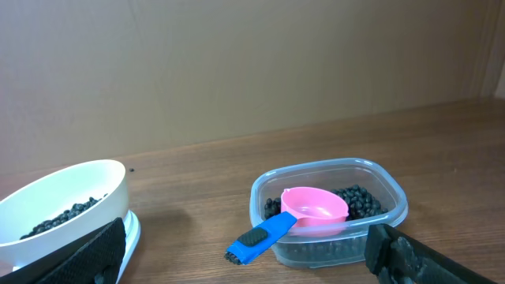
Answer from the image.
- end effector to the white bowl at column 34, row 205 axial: 218 mm
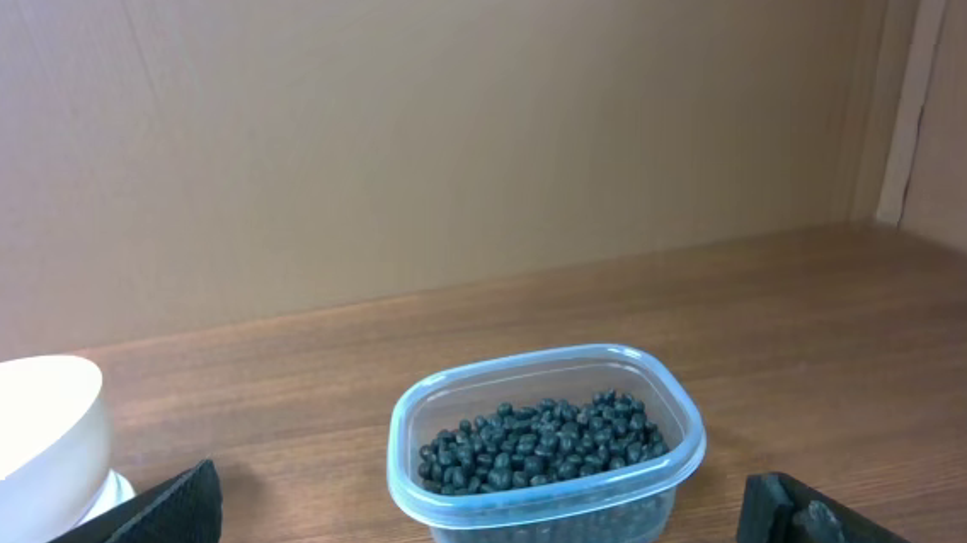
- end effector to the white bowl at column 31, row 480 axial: 133 mm
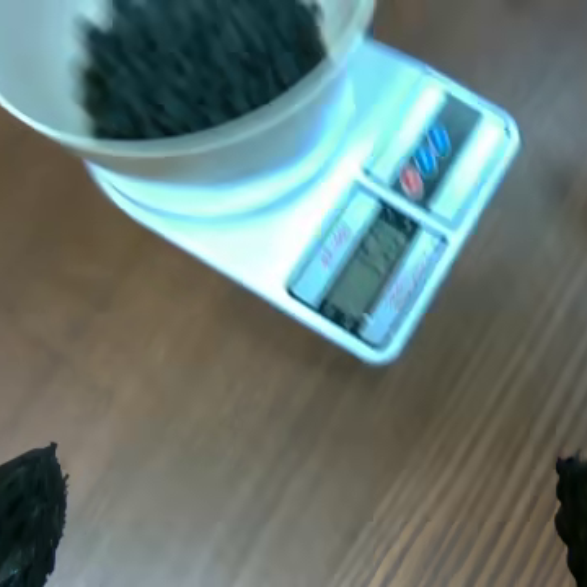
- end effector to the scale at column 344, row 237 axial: 176 mm
